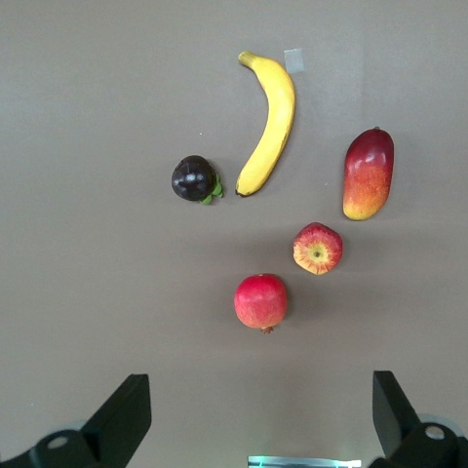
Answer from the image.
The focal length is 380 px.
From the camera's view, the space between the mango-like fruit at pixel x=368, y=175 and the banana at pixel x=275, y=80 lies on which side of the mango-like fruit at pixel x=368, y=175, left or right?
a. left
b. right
a

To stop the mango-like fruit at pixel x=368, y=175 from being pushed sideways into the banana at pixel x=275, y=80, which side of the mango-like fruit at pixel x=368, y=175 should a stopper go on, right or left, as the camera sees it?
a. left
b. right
a

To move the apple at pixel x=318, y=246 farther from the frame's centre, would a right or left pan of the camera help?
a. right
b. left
b

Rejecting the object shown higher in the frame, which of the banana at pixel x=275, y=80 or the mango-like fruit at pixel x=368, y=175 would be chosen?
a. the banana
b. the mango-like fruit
b

